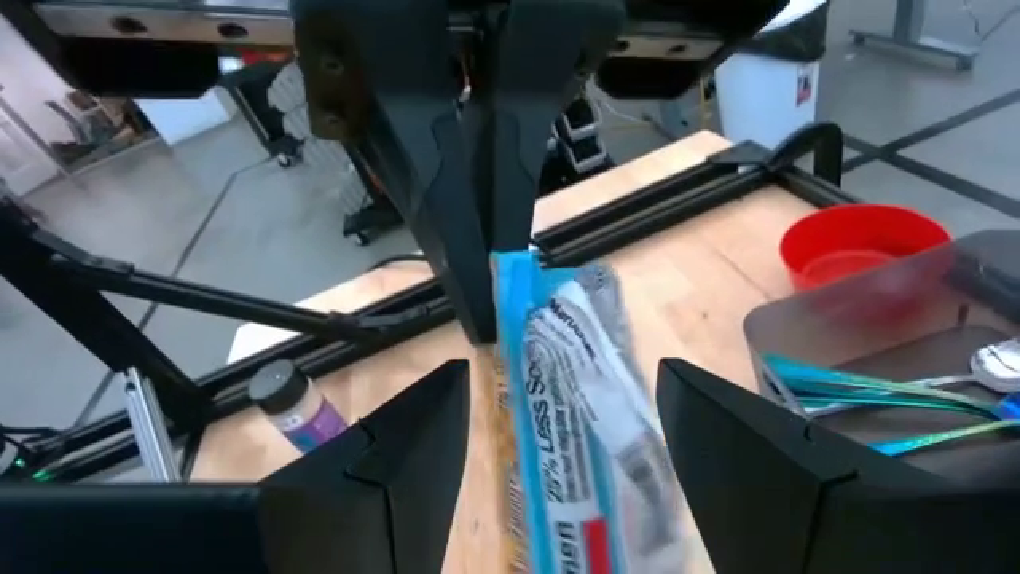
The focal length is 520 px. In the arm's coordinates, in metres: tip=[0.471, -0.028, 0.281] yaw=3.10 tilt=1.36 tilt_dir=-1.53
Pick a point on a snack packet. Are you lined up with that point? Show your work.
Snack packet: at (600, 493)
Where the gripper would land if lowered vertically: (570, 396)
Error right in the image ≈ -0.001 m
Error up in the image ≈ -0.010 m
Image right, in the arm's axes = (cos(yaw), sin(yaw)) = (cos(3.10), sin(3.10)) = (-0.999, 0.042)
Image up, in the arm's axes = (-sin(yaw), cos(yaw)) = (-0.042, -0.999)
Move = error right × image right + error up × image up = -0.001 × (-0.999, 0.042) + (-0.010) × (-0.042, -0.999) = (0.001, 0.010) m
New position = tip + move = (0.471, -0.028) + (0.001, 0.010) = (0.472, -0.018) m
Distance to move = √(0.001² + 0.010²) = 0.010 m
Lined up (within 0.02 m)? 0.010 < 0.02, so yes
